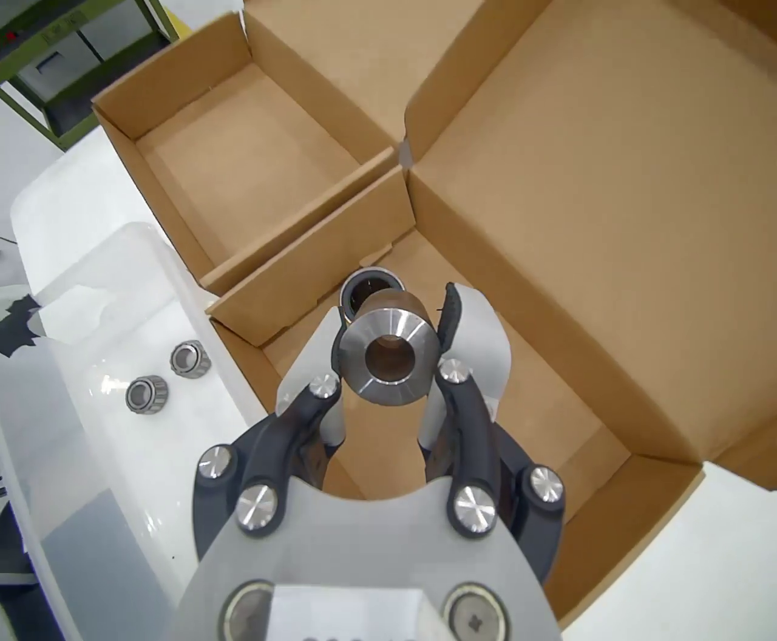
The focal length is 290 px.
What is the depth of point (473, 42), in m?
0.178
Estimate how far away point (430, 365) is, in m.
0.108
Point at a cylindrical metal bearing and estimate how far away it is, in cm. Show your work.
Position in the image: (147, 394)
Endpoints: (125, 394), (168, 394)
Apparent span = 168 - 125 = 43 px
Physical span ~ 4.0 cm
Depth = focal length * physical span / apparent span = 290 * 4.0 / 43 = 27.0 cm
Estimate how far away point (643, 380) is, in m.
0.179
